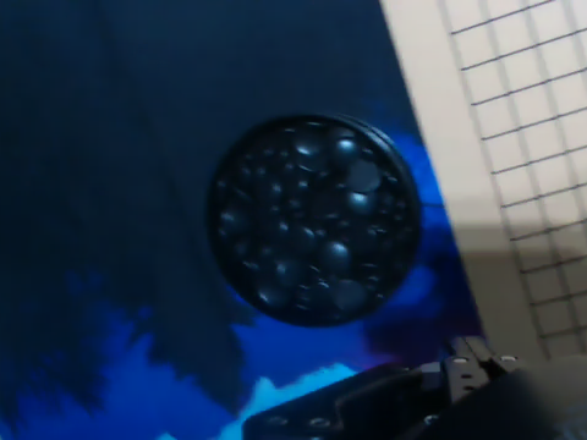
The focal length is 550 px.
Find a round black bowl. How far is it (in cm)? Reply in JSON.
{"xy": [316, 202], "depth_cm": 33.3}
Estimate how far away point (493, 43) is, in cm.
34.4
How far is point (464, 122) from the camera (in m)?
0.35
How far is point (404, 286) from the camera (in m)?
0.38
